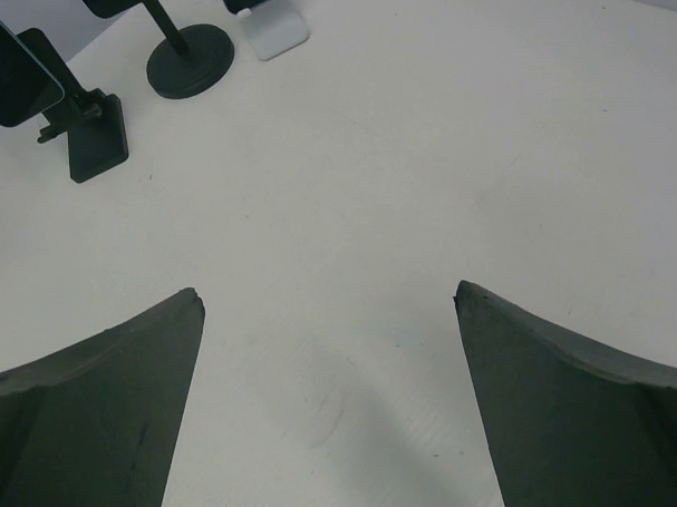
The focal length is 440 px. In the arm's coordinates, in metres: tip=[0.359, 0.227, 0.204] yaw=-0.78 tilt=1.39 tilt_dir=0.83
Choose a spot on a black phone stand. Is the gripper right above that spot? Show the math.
Black phone stand: at (90, 116)
Going straight down, the gripper lands at: (394, 393)
Error right in the image: about -0.302 m
Error up in the image: about 0.291 m
Image right, in the arm's axes = (cos(yaw), sin(yaw)) = (cos(-0.78), sin(-0.78)) = (0.711, -0.703)
Image up, in the arm's axes = (-sin(yaw), cos(yaw)) = (0.703, 0.711)
Move = error right * image right + error up * image up = -0.302 * (0.711, -0.703) + 0.291 * (0.703, 0.711) = (-0.010, 0.419) m
Goal = tip + move = (0.359, 0.227) + (-0.010, 0.419) = (0.349, 0.646) m
Length of the move = sqrt((-0.010)^2 + 0.419^2) = 0.419 m
Lined up (within 0.02 m)? 0.419 >= 0.02, so no
